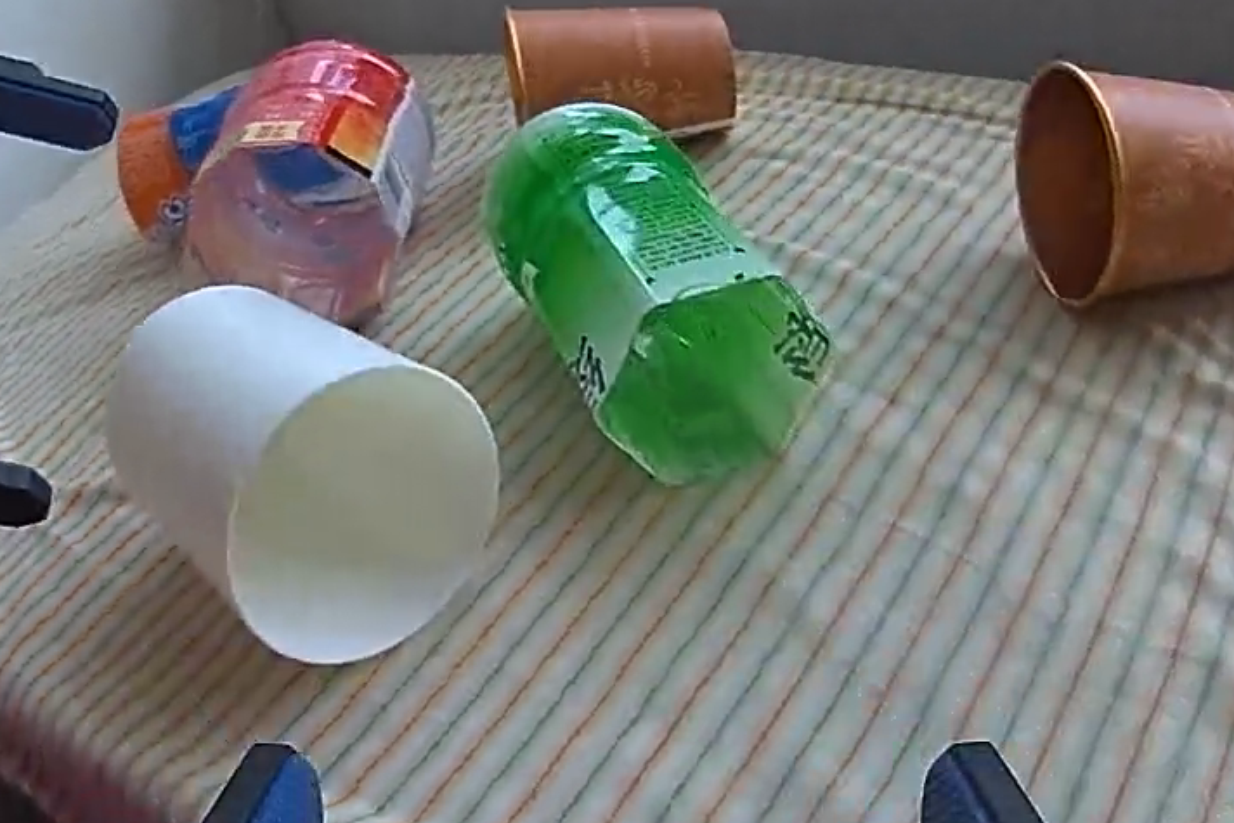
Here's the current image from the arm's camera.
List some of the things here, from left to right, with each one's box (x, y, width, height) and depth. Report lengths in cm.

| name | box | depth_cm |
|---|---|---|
| white cup | [106, 284, 393, 381] | 23.1 |
| clear plastic bottle | [185, 40, 250, 284] | 33.2 |
| green plastic bottle | [484, 104, 348, 381] | 25.1 |
| brown cup | [504, 7, 233, 130] | 38.4 |

